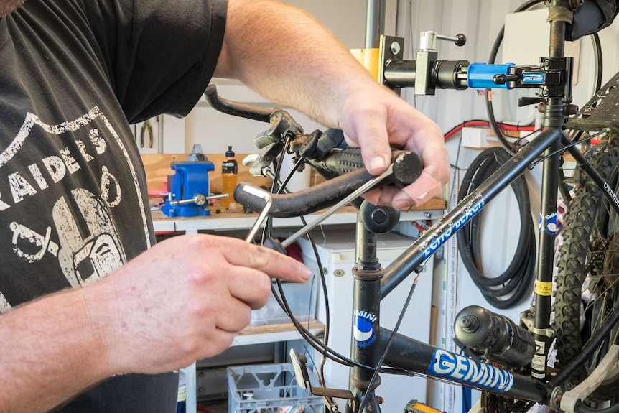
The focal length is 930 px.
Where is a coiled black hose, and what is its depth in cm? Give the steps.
Location: (472, 238)
Endpoints: (486, 150), (508, 307)
Size in pixels = √((508 − 486)² + (307 − 150)²) = 159 px
True size ≈ 41.3 cm
Depth = focal length × true size / size in pixels = 930 × 41.3 / 159 = 241.6 cm
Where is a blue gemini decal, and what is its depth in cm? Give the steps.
Location: (469, 371)
Endpoints: (431, 361), (513, 383)
Size in pixels = √((513 − 431)² + (383 − 361)²) = 85 px
True size ≈ 13.9 cm
Depth = focal length × true size / size in pixels = 930 × 13.9 / 85 = 152.1 cm
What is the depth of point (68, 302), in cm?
86.6
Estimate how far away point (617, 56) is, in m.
2.12
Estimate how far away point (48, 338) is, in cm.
85.9
